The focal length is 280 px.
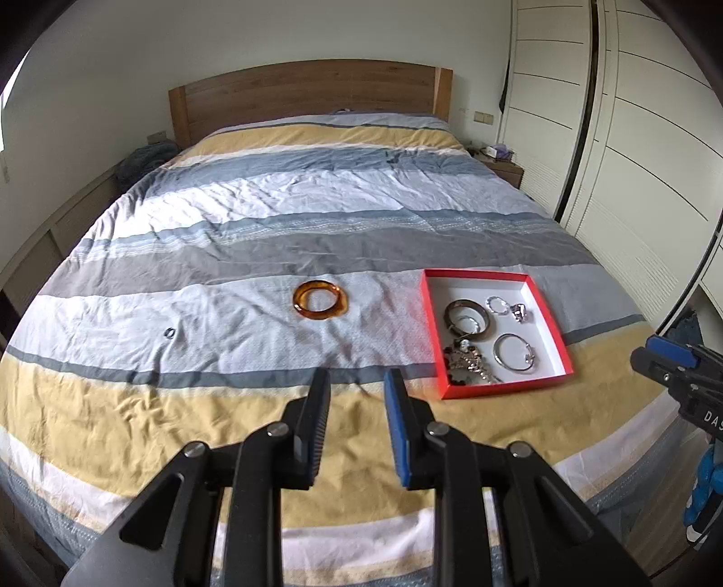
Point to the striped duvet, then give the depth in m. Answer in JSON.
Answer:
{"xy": [316, 203], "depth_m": 0.689}

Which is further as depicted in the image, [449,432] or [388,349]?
[388,349]

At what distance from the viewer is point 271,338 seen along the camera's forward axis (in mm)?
370

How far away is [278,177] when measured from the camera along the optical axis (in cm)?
83.7

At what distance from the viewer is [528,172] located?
57.87 inches

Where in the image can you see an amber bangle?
(321, 300)

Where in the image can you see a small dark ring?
[171,333]

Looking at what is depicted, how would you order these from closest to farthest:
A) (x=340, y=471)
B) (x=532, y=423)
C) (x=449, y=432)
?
(x=449, y=432) < (x=340, y=471) < (x=532, y=423)

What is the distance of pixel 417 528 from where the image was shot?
0.208 metres

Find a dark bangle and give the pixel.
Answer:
(468, 317)

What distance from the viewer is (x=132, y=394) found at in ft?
0.928

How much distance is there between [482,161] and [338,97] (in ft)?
3.272

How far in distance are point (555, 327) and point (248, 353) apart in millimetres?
454

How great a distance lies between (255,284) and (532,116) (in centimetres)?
196.1

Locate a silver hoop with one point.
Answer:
[514,352]

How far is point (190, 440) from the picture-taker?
253 millimetres

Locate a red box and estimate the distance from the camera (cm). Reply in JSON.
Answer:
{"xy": [430, 325], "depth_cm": 37.3}

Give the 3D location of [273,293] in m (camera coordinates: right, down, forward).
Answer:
(-0.135, -0.016, 0.432)

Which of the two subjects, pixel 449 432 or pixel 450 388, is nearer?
pixel 449 432

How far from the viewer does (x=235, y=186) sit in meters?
0.799

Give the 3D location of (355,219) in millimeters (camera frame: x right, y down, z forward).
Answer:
(-6, -198, 628)

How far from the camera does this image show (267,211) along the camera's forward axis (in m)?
0.654

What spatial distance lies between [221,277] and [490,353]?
46.8 centimetres
